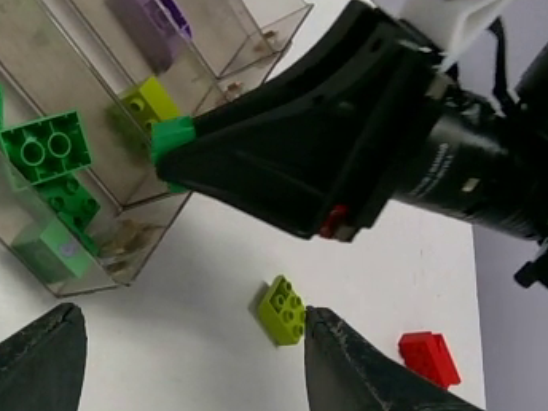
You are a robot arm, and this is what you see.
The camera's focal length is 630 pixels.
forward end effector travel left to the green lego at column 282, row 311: 0.19 m
